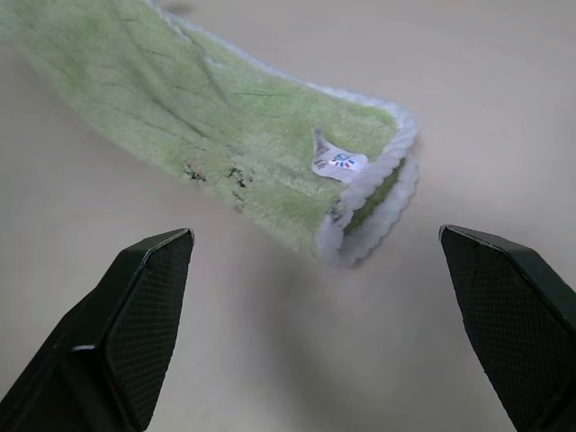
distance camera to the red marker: No red marker in this image
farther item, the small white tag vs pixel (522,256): The small white tag
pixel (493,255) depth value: 76 mm
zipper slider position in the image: No zipper slider in this image
